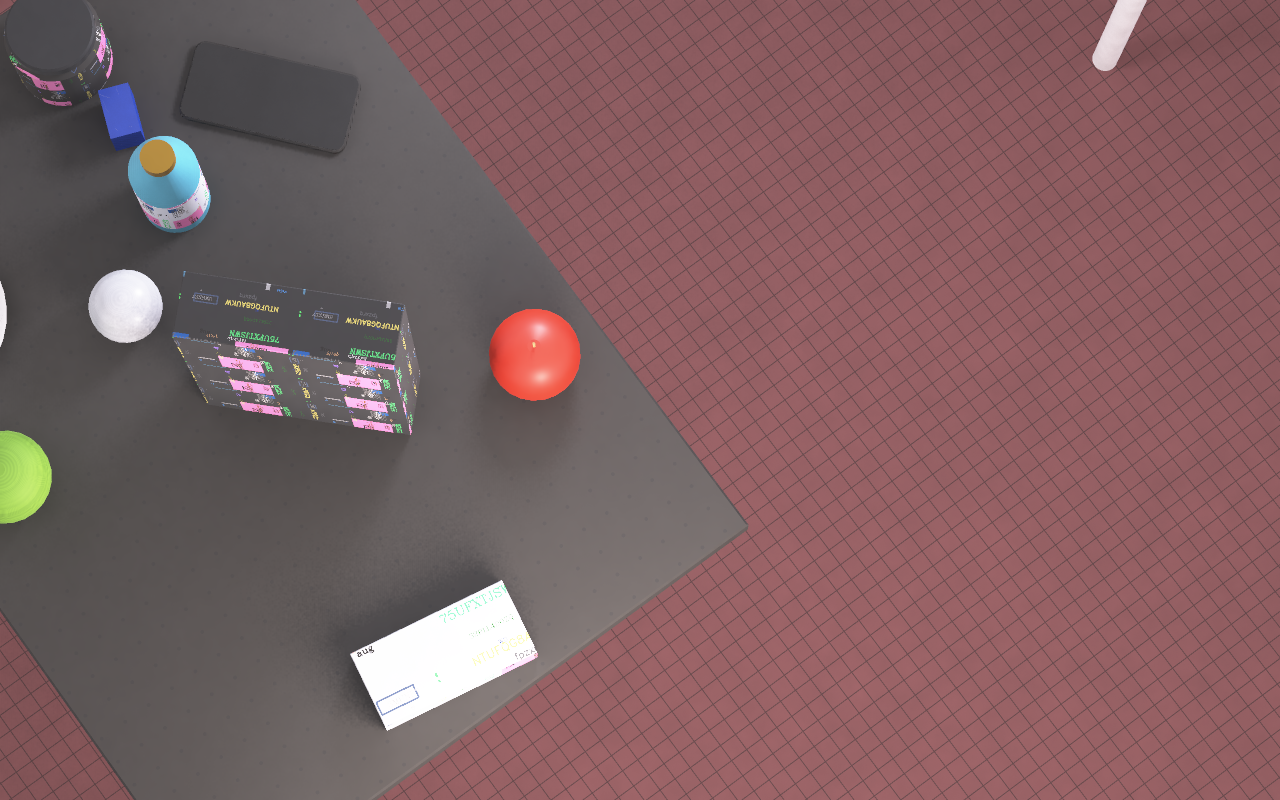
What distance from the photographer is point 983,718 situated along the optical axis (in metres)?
4.120

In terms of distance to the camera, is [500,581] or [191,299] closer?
[191,299]

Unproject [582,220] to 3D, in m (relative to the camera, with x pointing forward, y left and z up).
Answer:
(4.221, 0.063, 0.198)

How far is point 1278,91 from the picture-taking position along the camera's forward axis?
425.8cm

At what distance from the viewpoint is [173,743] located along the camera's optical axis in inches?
131.26

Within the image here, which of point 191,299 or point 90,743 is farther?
point 90,743

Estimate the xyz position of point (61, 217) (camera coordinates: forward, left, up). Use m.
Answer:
(3.423, 0.517, 0.163)

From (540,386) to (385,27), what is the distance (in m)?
1.026

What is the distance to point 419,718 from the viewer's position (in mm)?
3341

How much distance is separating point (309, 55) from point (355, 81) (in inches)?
1.99

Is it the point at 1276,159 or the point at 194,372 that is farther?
the point at 1276,159

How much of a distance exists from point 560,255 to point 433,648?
977 mm

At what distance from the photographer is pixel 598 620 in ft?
11.019

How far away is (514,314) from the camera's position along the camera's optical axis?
11.012 ft

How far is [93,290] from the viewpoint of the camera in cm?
336.2

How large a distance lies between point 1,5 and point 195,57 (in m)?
0.884

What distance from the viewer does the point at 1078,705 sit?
4124 mm
